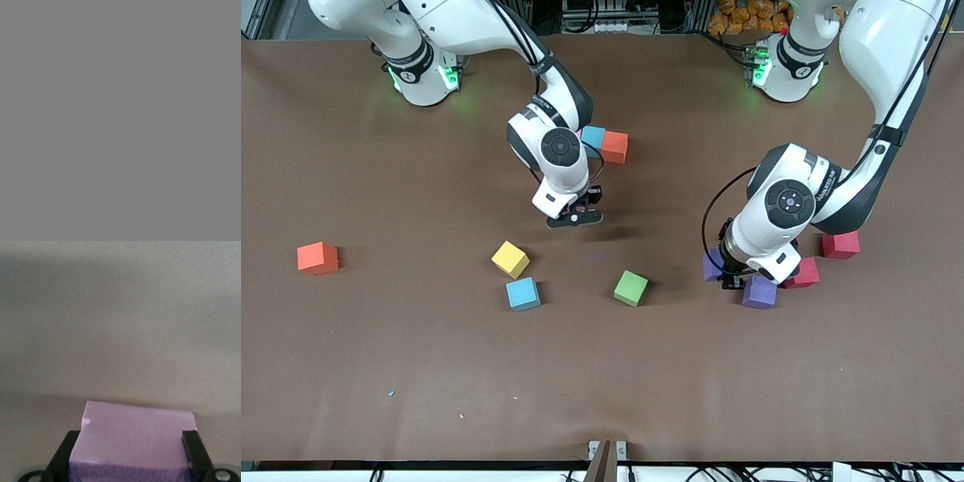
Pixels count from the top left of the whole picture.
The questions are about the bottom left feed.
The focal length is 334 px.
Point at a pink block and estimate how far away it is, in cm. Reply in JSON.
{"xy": [135, 438], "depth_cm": 15.0}
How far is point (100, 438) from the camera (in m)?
0.146
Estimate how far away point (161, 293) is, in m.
0.170
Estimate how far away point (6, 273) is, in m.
0.168
